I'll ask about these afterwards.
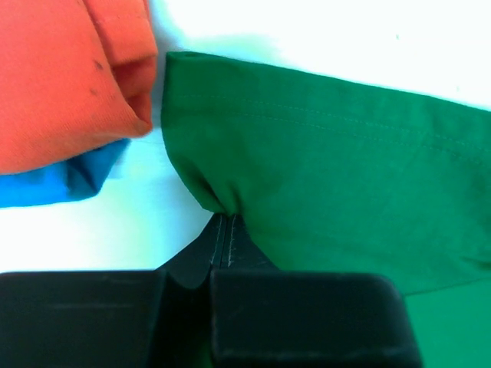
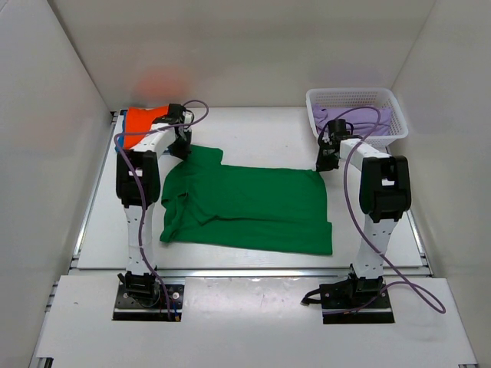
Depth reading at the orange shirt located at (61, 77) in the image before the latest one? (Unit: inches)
Approximately 3.0 inches
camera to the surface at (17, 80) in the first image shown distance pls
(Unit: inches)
Approximately 2.8 inches
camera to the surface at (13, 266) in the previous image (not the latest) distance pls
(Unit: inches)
Approximately 6.6 inches
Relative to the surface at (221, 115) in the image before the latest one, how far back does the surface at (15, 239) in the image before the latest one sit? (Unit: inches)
Approximately 1.2 inches
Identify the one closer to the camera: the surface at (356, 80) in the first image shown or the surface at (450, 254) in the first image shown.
The surface at (356, 80) in the first image shown
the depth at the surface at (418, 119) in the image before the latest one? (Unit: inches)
Approximately 5.1 inches
